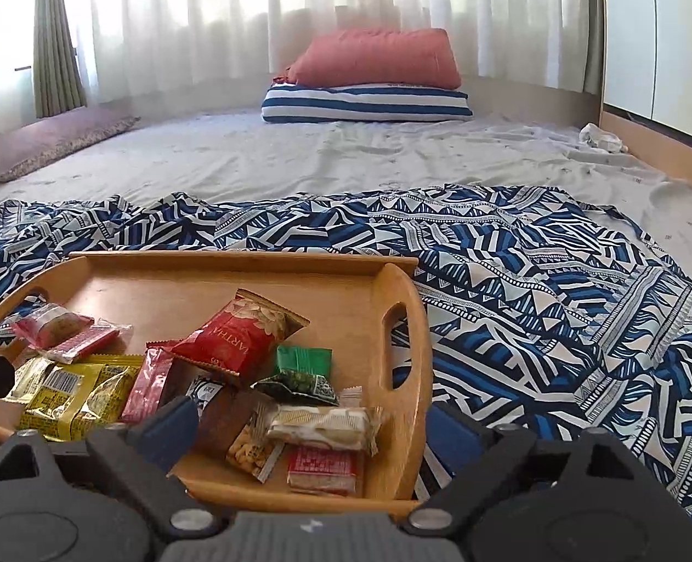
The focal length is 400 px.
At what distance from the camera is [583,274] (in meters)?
0.395

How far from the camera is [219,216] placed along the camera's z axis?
18.88 inches

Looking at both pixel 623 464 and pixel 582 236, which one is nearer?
pixel 623 464

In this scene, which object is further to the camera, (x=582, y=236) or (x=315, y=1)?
(x=315, y=1)

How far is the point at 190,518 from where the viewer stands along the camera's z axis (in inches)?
2.05

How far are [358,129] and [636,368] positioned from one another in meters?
0.882

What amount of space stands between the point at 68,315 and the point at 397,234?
348 millimetres

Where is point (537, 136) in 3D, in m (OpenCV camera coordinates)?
(0.553, -0.418, 1.035)

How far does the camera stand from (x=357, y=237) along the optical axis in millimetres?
456

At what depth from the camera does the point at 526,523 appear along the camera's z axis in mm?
51

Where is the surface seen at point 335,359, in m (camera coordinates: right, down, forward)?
(-0.007, 0.055, 0.282)

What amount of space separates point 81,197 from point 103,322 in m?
0.517

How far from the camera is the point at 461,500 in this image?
0.197ft

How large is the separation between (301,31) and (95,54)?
93.0 centimetres

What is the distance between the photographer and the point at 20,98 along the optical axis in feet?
3.870

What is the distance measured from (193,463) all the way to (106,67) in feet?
6.107

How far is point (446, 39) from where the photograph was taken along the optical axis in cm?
116.6

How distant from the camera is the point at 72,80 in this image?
1.338m

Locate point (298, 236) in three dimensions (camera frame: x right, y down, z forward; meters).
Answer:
(-0.051, -0.049, 0.445)

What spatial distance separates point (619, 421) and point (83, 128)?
172.2 centimetres

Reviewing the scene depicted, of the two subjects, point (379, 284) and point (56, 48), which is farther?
point (56, 48)

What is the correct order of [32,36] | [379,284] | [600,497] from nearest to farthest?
[600,497] → [379,284] → [32,36]

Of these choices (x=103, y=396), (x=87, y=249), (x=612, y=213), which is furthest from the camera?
(x=612, y=213)
